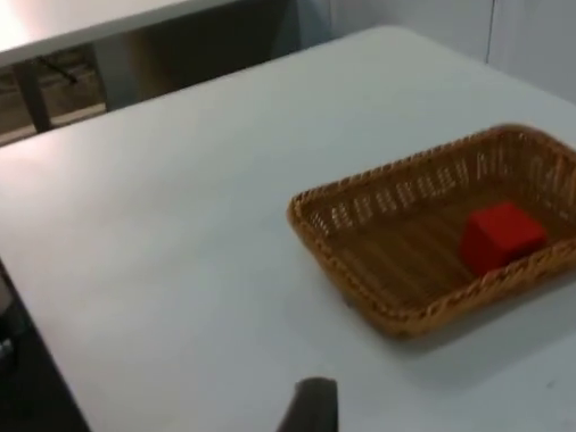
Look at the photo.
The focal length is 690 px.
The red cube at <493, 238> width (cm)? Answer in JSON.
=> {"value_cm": 7.0}
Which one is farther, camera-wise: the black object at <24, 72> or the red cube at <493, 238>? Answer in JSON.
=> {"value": "black object"}
